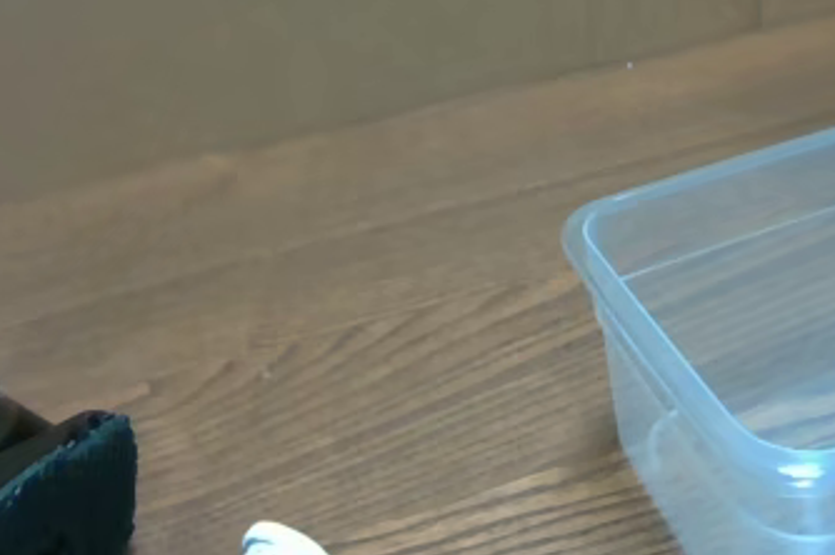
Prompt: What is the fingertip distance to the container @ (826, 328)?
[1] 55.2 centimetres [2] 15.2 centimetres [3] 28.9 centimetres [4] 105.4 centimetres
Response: [3] 28.9 centimetres

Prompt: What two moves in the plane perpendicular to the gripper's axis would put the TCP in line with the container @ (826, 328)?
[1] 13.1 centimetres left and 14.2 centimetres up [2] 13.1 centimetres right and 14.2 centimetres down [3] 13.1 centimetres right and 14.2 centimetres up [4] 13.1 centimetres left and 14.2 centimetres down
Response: [2] 13.1 centimetres right and 14.2 centimetres down

